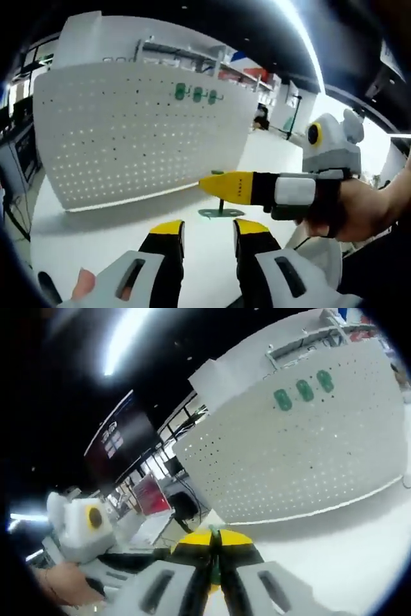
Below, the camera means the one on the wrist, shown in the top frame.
Give me the range from the camera to the white pegboard near (128,128). Give it in centimetres. Digits only.
26.2
From the camera, how far is the spot at pixel (248,162)? Give it in centimetres. Digits only.
77.4
Determine whether the spot at pixel (112,95) is positioned farther from the camera than the spot at pixel (282,164).
no
Estimate the distance between the camera and the spot at pixel (149,46). Give it in centimetres. Digits only.
154.7
Estimate the distance between the camera and the spot at pixel (203,200). Give it in centimetres. Digits only.
44.0
